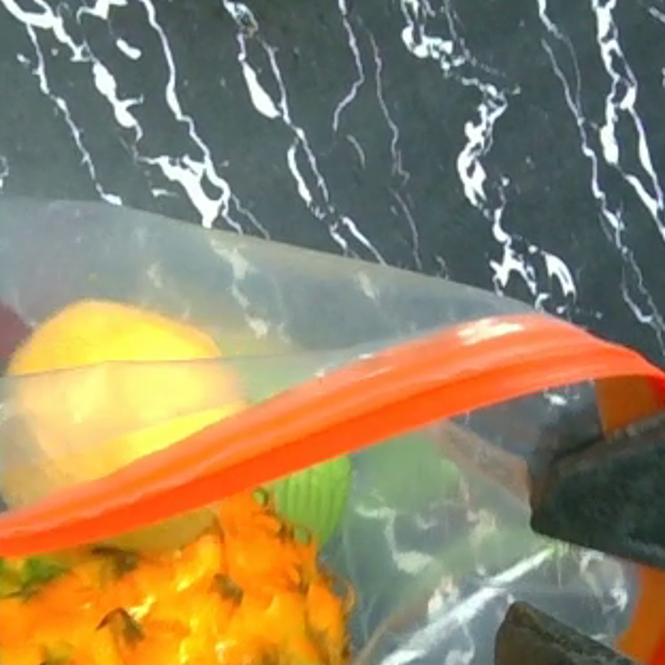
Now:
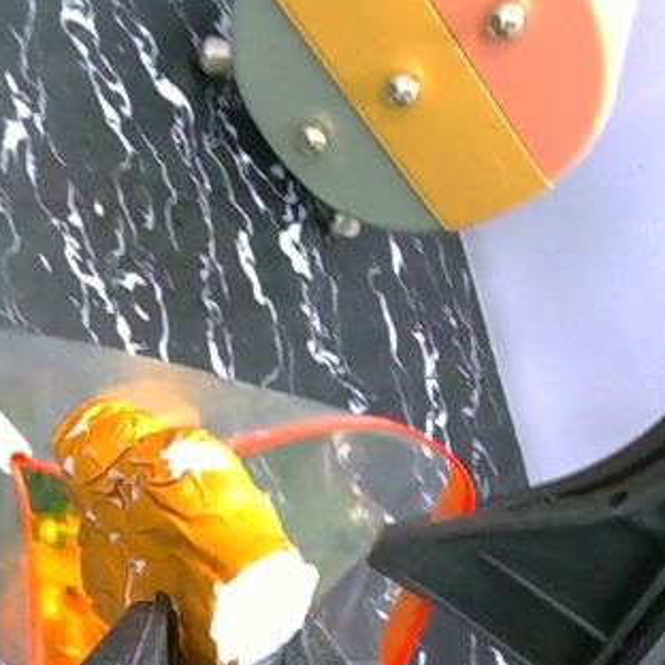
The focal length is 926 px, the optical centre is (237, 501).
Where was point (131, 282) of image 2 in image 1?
[104, 6]
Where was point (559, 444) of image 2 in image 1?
out of view
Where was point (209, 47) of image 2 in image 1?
out of view
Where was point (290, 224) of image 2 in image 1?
out of view
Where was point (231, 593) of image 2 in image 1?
moved
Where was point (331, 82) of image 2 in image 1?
out of view
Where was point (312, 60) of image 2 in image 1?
out of view
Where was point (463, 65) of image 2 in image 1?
out of view
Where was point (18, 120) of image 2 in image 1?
out of view
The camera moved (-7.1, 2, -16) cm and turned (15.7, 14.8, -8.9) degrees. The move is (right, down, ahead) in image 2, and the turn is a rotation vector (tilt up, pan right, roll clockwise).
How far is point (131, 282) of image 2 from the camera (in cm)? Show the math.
Match in image 1: (104, 6)
Lens distortion: small
With the camera's turn undone = (104, 6) rotated by (-15.7, -14.8, 8.9) degrees = (-69, 247)
Shift in x = -69 - 131 = -200 px
Pixels from centre = -69 - 237 = -306 px
Depth = (focal length · move right - pixels from centre · move ahead) / shift = (926 · (-7.1) - (-306) · (-16)) / (-200) = (-6574.6 - 4896) / (-200) = -11470.6 / (-200) = 57.4 cm
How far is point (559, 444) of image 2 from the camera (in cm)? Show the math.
Match in image 1: out of view, so can't triangulate
Depth by eye ≈ 86.5 cm
